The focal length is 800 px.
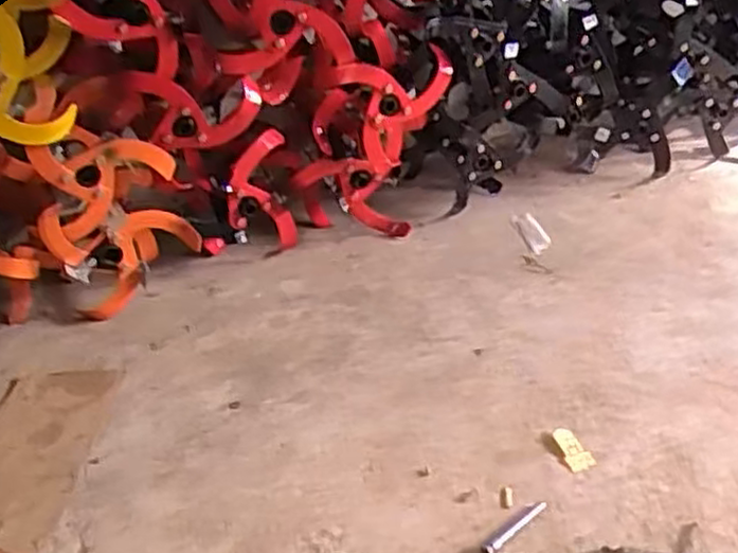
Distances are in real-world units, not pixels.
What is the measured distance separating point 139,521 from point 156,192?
772 millimetres

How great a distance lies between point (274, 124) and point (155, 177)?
0.298 metres

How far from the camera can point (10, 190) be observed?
1714 mm

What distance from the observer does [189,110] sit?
5.493 feet

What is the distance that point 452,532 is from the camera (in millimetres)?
1179

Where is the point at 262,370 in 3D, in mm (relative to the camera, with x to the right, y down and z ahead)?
(-206, 181, 1551)

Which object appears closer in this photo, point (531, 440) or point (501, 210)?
point (531, 440)

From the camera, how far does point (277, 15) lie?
5.527ft

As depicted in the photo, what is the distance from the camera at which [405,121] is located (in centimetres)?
171.5

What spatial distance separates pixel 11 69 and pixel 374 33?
76.8cm

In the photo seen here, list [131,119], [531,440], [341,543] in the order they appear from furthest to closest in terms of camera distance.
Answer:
1. [131,119]
2. [531,440]
3. [341,543]

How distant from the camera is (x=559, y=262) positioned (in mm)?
1655

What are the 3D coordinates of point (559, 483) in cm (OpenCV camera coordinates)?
(29.4, 31.9, 123.2)

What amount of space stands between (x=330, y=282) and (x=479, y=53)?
1.878ft

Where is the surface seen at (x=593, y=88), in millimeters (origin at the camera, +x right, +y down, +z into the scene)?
(499, -418, 1778)

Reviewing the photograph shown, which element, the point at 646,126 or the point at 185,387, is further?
the point at 646,126

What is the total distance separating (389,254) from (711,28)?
0.881 metres

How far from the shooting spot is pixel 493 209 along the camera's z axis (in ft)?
6.164

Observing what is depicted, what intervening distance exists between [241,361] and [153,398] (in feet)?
0.592

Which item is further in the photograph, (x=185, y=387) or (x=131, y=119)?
(x=131, y=119)

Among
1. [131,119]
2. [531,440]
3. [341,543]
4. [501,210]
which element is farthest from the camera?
[501,210]

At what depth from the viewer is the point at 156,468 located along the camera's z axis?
4.443 feet

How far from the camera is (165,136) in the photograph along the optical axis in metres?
1.705
